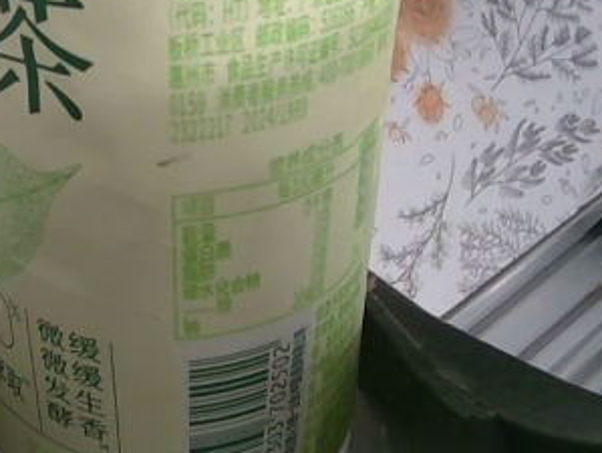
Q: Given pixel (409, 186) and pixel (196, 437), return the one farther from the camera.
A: Pixel (409, 186)
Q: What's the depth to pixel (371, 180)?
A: Roughly 93 mm
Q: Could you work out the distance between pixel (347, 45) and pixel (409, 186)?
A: Roughly 365 mm
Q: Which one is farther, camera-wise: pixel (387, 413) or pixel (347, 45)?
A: Pixel (387, 413)
